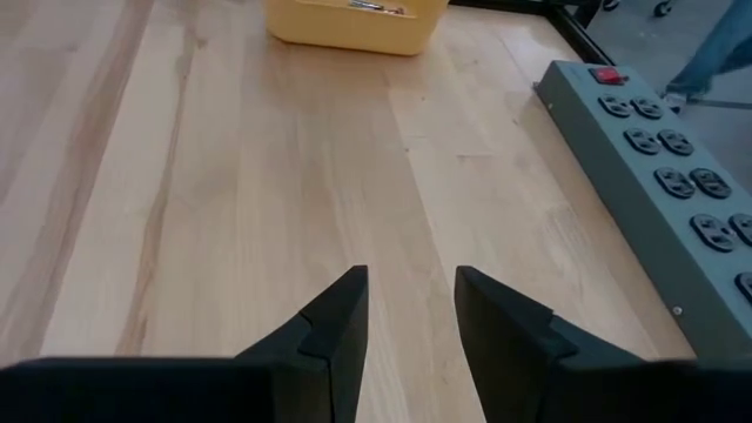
Q1. how much to nudge the hand left or right for the grey power strip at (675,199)
Reply in plain English.
A1. Estimate: 229 mm to the right.

Q2. Would moving the gripper 430 mm in its pointing direction leave it still before the grey power strip? Reply YES or NO.
A2. NO

